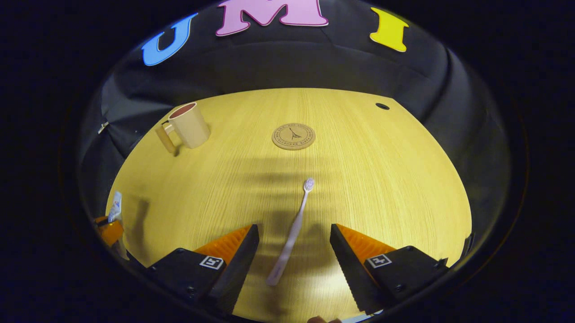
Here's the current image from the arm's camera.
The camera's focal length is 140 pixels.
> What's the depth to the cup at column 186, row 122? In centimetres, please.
24.1 centimetres
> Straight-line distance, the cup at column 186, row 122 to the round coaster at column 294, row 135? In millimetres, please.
247 millimetres
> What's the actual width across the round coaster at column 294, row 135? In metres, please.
0.095 metres
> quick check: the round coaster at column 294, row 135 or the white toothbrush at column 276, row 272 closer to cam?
the white toothbrush
